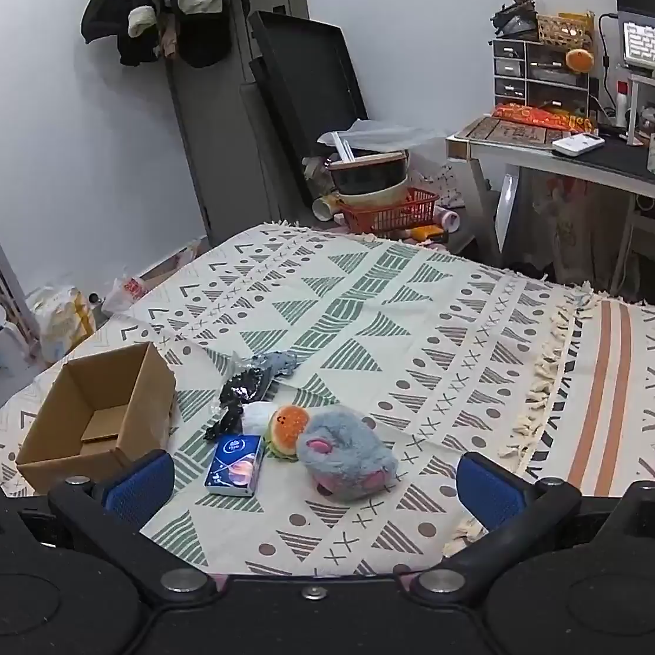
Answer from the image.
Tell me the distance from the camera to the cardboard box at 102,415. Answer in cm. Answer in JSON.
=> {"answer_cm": 59.6}
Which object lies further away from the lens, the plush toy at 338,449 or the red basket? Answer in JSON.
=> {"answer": "red basket"}
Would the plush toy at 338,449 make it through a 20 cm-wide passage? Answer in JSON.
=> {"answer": true}
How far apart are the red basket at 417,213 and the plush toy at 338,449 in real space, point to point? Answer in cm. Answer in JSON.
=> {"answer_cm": 62.5}
